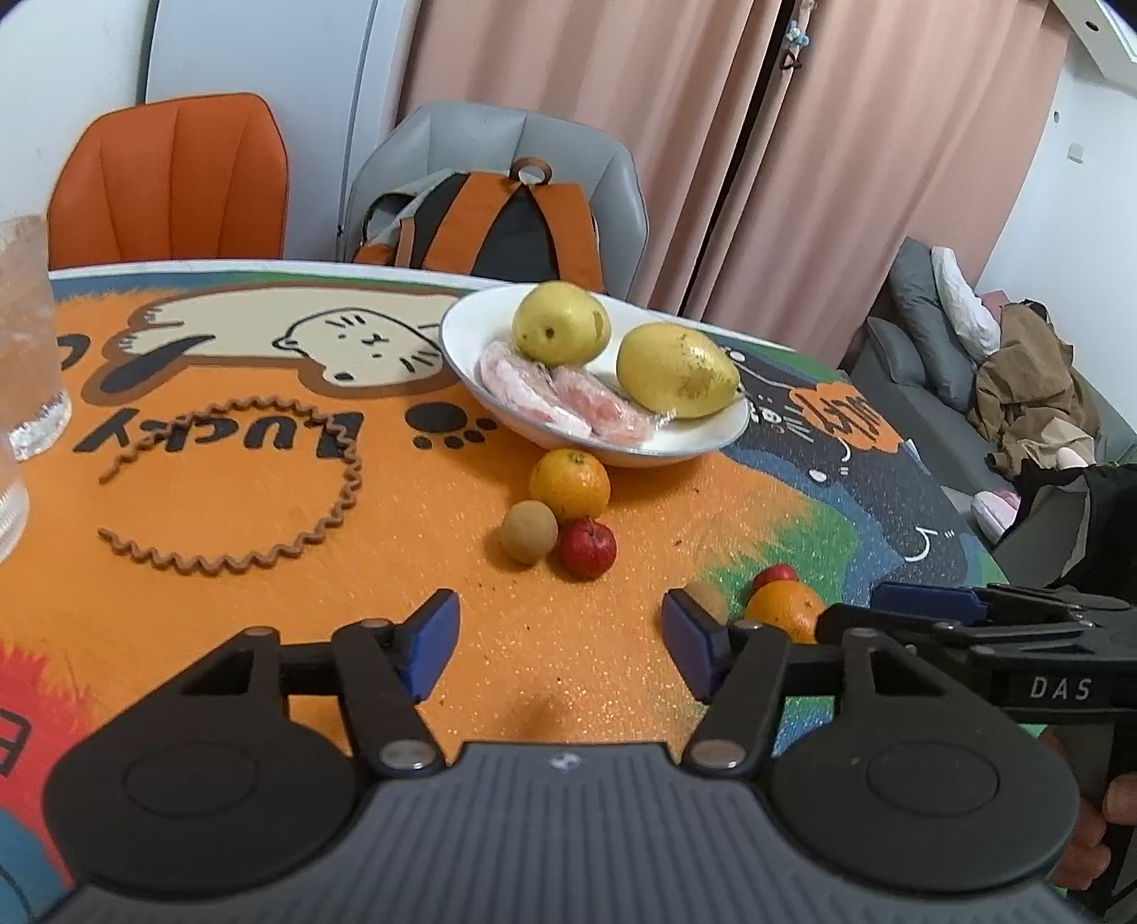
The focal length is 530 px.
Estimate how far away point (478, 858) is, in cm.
4.3
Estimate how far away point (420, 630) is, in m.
0.110
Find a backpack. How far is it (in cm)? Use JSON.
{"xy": [498, 221], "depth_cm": 69.2}
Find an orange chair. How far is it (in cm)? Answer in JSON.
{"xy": [171, 178], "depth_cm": 65.3}
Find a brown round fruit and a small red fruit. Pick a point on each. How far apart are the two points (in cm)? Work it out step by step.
Brown round fruit: at (528, 532), depth ≈ 23.3 cm
Small red fruit: at (587, 548), depth ≈ 23.7 cm
Difference in the image plane ≈ 2.7 cm
Depth difference = 23.7 − 23.3 = 0.4 cm
Straight-line distance = √(difference in the image plane² + depth difference²) = √(2.7² + 0.4²) = 2.7 cm
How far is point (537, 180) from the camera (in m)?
0.713
